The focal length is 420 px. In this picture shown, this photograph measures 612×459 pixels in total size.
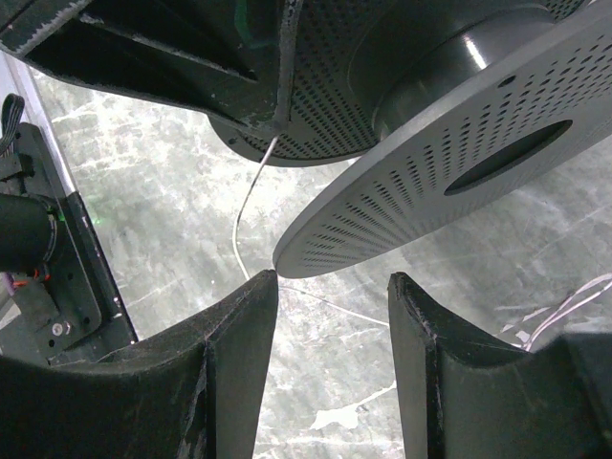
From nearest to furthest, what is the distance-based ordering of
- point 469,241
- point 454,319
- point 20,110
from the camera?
point 454,319 < point 469,241 < point 20,110

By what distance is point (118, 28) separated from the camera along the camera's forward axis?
0.090 meters

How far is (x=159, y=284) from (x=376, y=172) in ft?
0.936

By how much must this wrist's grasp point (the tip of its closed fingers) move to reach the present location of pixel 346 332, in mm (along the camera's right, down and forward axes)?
(18, 51, 131)

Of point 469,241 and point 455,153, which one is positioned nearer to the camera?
point 455,153

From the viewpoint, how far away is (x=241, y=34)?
0.104 m

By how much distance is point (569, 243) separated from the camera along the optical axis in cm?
23.3

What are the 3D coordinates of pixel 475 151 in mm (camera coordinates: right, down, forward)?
(45, -21, 107)

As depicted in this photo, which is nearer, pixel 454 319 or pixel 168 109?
pixel 454 319

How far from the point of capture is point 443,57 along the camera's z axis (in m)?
0.133

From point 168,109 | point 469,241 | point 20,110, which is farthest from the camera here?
point 20,110

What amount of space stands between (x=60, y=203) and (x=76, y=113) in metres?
0.082

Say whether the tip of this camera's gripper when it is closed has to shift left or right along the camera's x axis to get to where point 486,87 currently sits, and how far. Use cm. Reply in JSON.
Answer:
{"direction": "right", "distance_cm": 2.3}

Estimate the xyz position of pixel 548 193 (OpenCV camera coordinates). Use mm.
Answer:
(148, -22, 239)

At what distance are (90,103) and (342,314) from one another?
0.944 ft

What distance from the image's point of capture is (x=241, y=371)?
0.329 feet

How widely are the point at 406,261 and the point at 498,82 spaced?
20.5 centimetres

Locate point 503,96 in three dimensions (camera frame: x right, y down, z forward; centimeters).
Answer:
(3.9, -2.7, 7.9)

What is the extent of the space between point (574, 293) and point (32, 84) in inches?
18.82

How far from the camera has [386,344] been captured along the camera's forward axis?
0.269 meters

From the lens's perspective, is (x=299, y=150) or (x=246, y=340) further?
(x=299, y=150)

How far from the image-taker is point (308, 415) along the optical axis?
285 millimetres

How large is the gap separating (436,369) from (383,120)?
0.372 ft

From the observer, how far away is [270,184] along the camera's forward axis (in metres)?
0.309

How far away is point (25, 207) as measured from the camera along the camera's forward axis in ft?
1.136

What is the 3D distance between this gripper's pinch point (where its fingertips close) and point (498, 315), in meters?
0.149

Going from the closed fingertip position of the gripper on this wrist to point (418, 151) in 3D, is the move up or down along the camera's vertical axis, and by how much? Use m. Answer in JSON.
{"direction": "up", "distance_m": 0.035}
